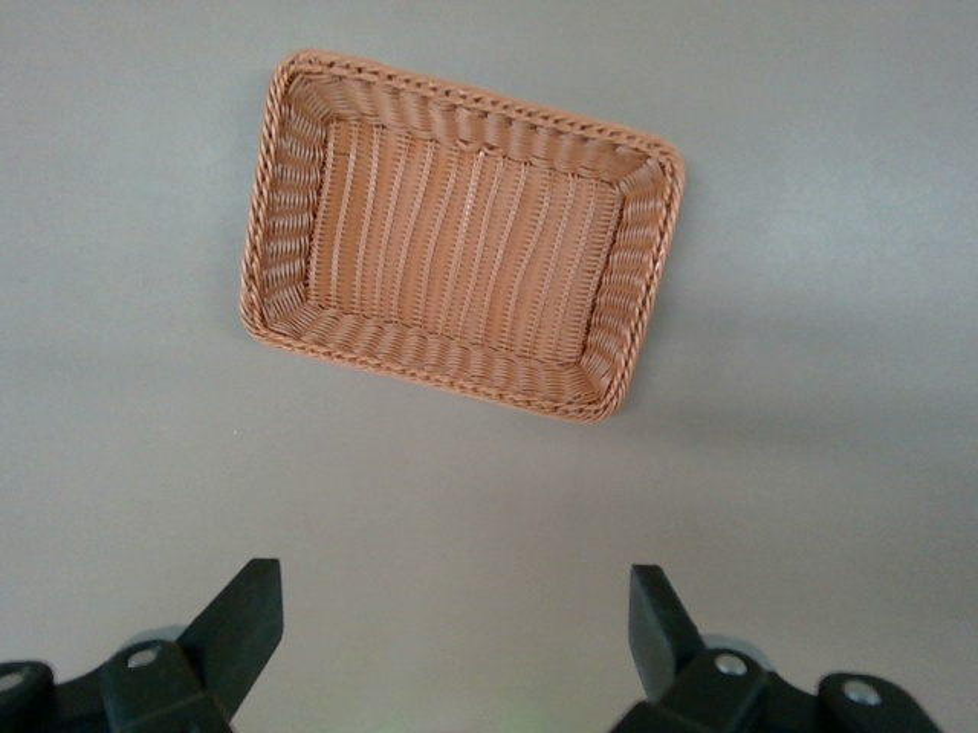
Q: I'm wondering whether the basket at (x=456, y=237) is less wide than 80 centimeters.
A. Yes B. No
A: A.
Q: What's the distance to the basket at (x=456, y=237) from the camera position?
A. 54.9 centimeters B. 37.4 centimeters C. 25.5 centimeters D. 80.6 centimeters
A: A.
